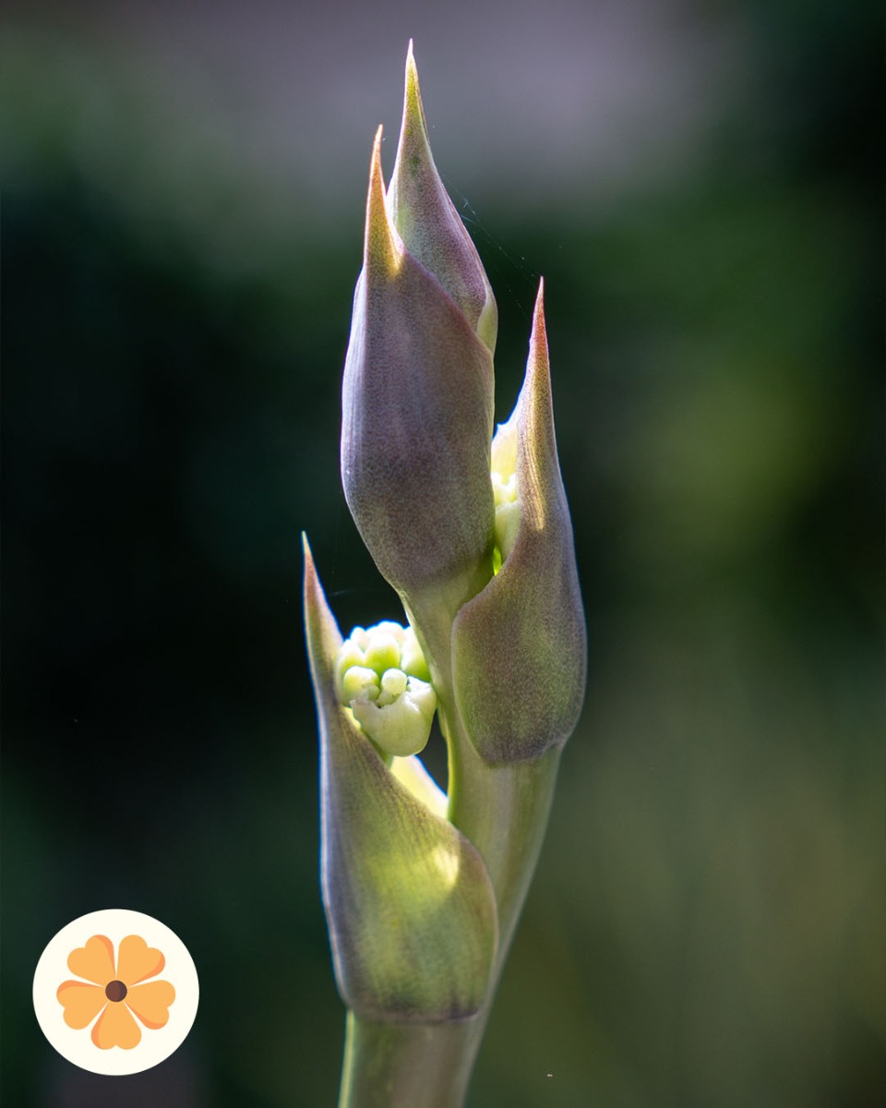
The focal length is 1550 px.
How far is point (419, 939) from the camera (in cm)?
19.3
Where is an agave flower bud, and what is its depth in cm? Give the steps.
Pixel: (421, 388)
Edges: (412, 65), (421, 605)
Apparent size = sqrt((421 - 412)^2 + (605 - 65)^2) = 540 px
Real size ≈ 6.5 cm
Distance from the camera = focal length * real size / apparent size = 1550 * 6.5 / 540 = 18.7 cm
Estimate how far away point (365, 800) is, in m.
0.191
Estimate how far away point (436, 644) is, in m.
0.194
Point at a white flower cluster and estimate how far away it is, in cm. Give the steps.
Pixel: (387, 687)
Edges: (366, 628), (410, 753)
Apparent size = sqrt((410 - 366)^2 + (753 - 628)^2) = 133 px
Real size ≈ 1.6 cm
Distance from the camera = focal length * real size / apparent size = 1550 * 1.6 / 133 = 18.6 cm
